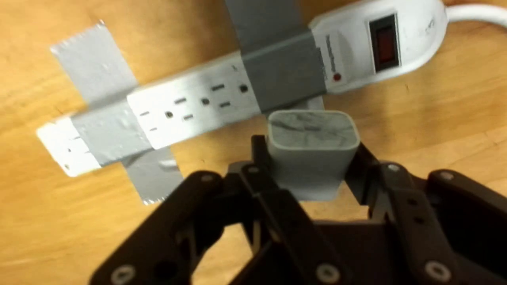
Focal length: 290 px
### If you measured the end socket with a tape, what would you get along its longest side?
0.045m

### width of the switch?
0.015m

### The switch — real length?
0.030m

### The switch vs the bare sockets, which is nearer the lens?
The switch

